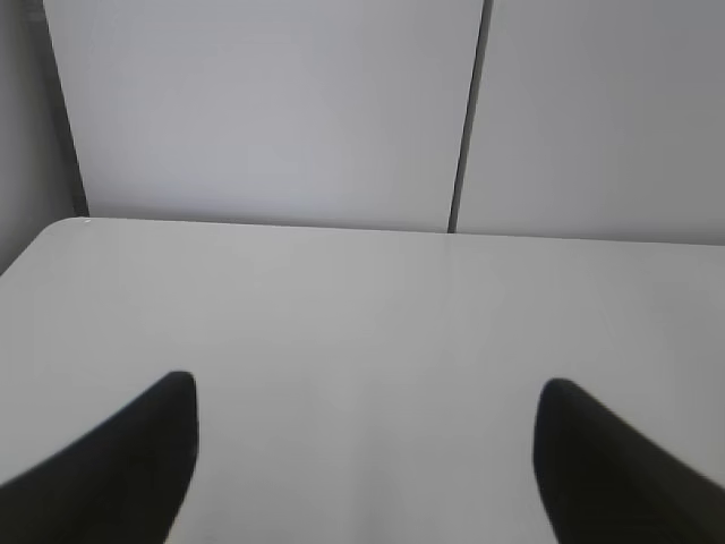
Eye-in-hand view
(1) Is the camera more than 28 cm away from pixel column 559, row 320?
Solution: yep
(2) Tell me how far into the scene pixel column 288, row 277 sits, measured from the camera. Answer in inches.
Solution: 19.8 in
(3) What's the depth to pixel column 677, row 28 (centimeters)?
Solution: 48.8 cm
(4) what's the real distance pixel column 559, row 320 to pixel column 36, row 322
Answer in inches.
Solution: 16.4 in
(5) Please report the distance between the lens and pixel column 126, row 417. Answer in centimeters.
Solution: 9.5 cm
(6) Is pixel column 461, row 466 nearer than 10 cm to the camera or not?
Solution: nope
